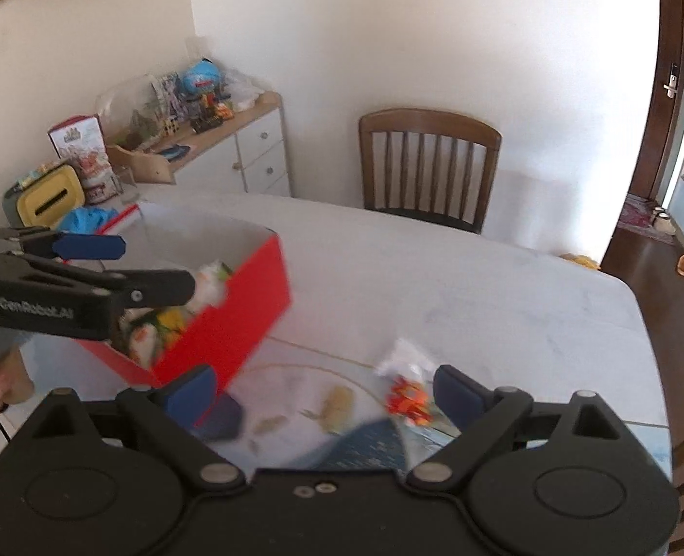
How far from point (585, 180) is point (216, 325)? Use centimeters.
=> approx. 117.1 cm
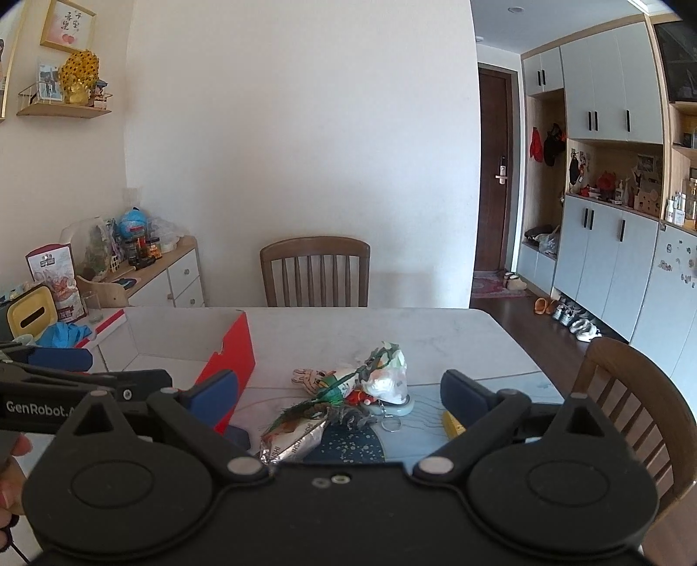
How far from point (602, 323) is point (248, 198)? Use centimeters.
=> approx. 230.9 cm
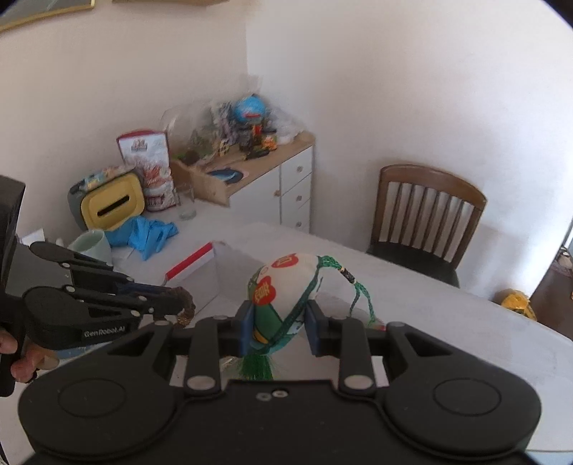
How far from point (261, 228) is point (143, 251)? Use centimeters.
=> approx. 26.4 cm
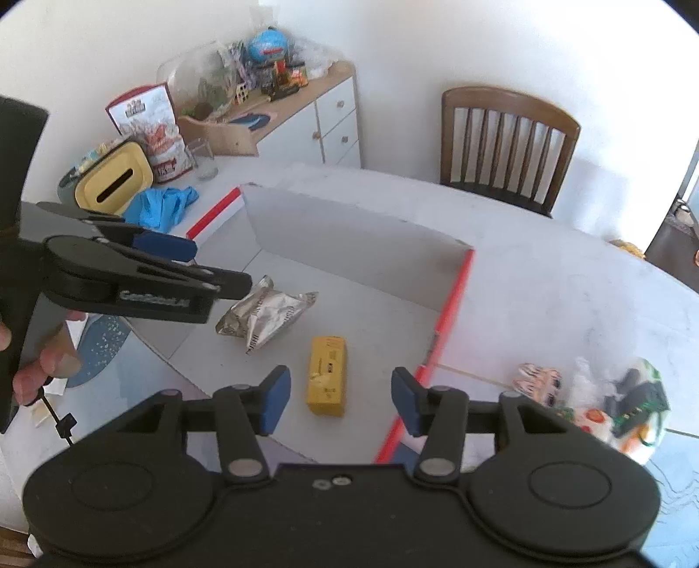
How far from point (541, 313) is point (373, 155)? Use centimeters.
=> approx. 92.1 cm
